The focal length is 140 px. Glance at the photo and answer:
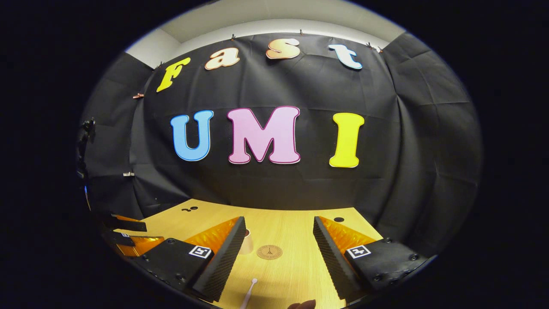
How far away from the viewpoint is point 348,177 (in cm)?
65.9

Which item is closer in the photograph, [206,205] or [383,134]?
[383,134]

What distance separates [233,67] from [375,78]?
895mm

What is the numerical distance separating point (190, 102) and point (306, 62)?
714 millimetres

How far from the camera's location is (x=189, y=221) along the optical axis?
1.713ft

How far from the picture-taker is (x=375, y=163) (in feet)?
2.050

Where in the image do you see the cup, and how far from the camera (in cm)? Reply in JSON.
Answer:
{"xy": [247, 244], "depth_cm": 36.5}

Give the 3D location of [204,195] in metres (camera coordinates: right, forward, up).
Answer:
(-0.466, 0.796, -0.279)

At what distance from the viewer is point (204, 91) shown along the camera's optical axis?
62.2cm

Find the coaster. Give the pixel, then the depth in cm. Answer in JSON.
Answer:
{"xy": [269, 252], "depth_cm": 37.4}

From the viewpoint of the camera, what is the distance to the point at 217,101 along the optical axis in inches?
24.73

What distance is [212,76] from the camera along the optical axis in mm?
610

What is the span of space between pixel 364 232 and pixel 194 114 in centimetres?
105.4

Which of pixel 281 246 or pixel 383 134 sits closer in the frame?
pixel 281 246

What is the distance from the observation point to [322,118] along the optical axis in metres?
0.624

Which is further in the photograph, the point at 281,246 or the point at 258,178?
the point at 258,178

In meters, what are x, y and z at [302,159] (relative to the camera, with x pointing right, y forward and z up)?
(0.131, 0.667, -0.005)

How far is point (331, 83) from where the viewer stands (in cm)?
59.5

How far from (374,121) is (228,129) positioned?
2.594ft

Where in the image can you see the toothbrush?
[249,293]
